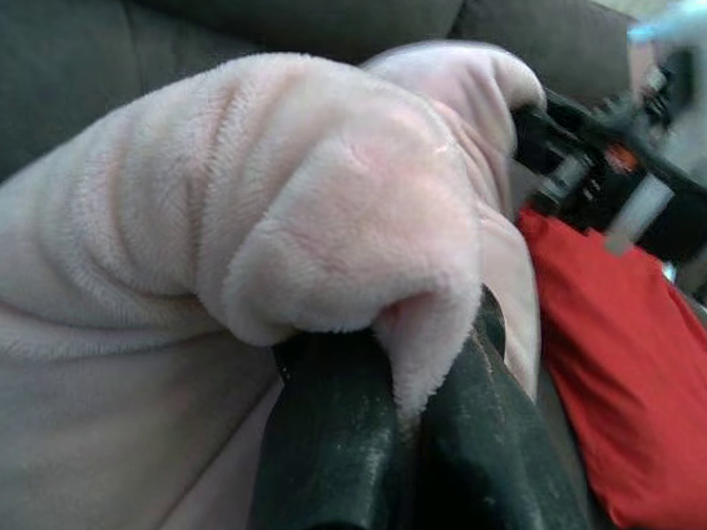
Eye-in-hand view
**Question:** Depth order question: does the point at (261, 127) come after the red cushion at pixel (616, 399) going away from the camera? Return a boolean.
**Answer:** false

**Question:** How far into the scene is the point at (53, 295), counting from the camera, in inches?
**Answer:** 3.4 in

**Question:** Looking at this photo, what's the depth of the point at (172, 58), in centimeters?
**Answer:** 52.9 cm

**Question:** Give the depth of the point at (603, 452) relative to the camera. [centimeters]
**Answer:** 65.2 cm

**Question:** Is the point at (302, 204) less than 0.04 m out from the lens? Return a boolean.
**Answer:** false

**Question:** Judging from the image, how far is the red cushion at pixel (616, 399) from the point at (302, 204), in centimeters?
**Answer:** 74.3 cm

